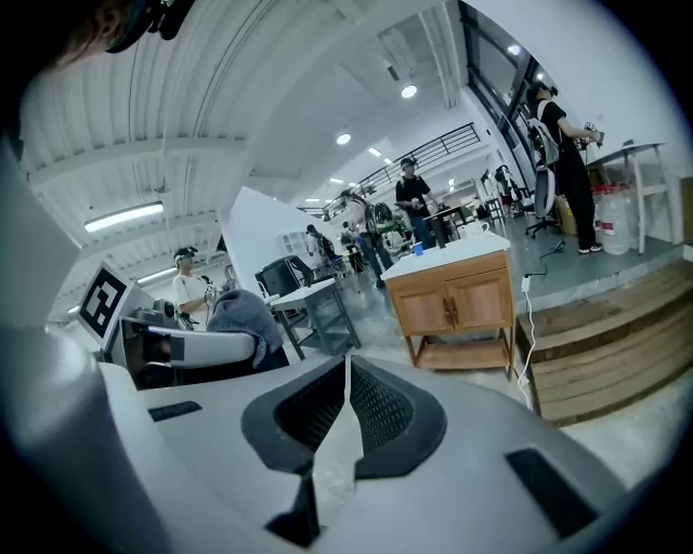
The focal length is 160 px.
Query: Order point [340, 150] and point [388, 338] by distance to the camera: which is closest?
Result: Point [388, 338].
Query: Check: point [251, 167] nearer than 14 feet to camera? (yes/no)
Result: Yes.
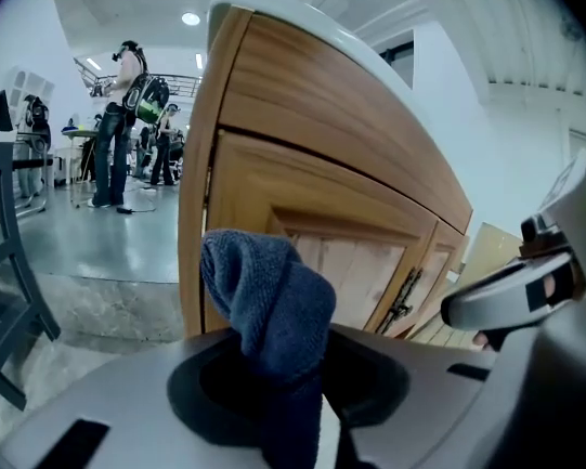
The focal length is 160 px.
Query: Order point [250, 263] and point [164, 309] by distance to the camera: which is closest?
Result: Point [250, 263].
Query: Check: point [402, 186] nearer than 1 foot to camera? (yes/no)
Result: Yes.
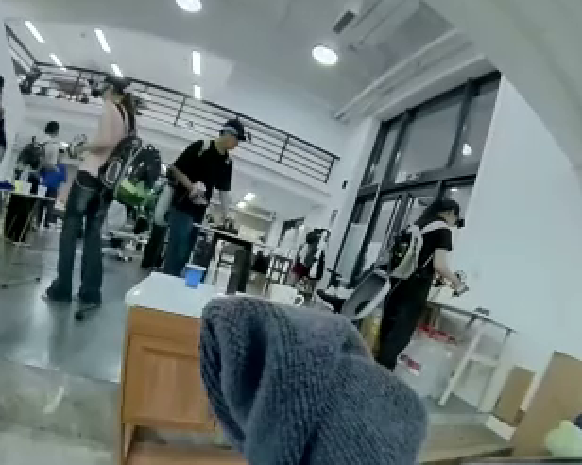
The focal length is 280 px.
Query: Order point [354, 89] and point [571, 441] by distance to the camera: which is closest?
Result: Point [571, 441].
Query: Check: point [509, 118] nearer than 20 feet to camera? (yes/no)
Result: Yes.
